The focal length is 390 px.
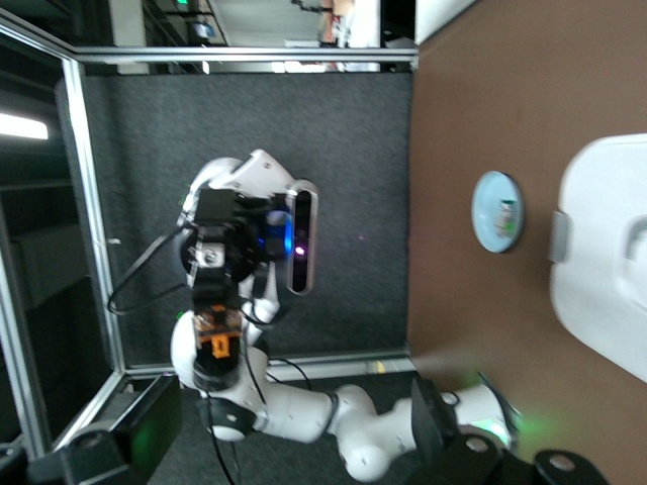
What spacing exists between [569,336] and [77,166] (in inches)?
63.14

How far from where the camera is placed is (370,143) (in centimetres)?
152.0

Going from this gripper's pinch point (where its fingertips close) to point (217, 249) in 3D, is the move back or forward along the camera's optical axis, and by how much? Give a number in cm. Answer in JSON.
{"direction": "forward", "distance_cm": 21.1}

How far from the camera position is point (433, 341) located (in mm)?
1365

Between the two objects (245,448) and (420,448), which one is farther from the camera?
(245,448)

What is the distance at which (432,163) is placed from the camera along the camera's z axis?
51.20 inches

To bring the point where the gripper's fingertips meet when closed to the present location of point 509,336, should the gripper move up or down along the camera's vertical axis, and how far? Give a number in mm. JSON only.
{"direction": "down", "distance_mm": 153}

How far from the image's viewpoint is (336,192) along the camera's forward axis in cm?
154.8

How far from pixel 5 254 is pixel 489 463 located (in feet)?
3.621

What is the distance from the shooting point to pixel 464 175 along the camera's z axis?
3.517 ft

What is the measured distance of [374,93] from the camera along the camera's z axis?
1.484 metres

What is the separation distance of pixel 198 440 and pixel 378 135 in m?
1.255

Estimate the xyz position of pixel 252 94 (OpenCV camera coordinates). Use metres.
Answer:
(-0.277, -0.562, 1.461)

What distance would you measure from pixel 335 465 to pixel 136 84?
1467 millimetres

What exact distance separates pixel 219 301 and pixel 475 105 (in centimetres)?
88.8

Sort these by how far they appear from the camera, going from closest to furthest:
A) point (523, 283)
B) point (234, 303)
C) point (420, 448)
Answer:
1. point (420, 448)
2. point (234, 303)
3. point (523, 283)

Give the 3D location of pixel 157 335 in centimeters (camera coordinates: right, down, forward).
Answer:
(-68.5, 37.2, 158.0)

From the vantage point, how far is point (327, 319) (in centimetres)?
165.0

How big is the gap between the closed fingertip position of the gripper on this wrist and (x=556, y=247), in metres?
0.451

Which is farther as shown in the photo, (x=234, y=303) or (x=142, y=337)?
(x=142, y=337)

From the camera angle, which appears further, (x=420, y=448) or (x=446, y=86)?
(x=446, y=86)

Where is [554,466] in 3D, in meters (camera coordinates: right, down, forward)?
(0.056, 0.054, 0.094)

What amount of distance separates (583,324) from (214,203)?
1.450 feet

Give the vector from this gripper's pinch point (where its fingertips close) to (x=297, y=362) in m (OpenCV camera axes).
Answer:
(-0.107, 0.430, 1.459)

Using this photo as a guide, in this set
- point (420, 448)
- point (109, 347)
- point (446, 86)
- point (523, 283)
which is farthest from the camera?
point (109, 347)

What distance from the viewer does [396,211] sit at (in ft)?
5.169

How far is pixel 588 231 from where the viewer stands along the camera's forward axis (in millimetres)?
441
